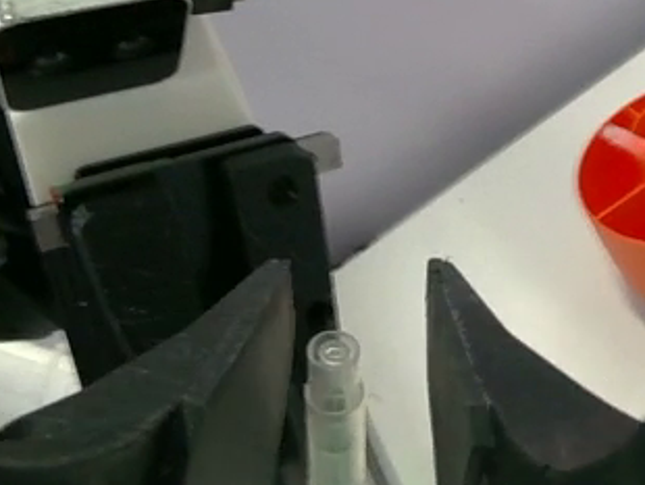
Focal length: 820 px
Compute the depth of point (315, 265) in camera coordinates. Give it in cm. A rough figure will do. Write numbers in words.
twenty centimetres
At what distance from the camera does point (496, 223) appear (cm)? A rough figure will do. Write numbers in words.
sixty-nine centimetres
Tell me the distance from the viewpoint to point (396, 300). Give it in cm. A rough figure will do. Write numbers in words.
seventy centimetres
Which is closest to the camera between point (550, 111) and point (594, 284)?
point (594, 284)
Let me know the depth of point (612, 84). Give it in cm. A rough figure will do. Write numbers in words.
seventy-two centimetres
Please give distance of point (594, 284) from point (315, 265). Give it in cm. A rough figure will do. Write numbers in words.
forty-four centimetres
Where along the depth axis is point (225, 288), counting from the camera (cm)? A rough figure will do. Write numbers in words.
twenty-one centimetres
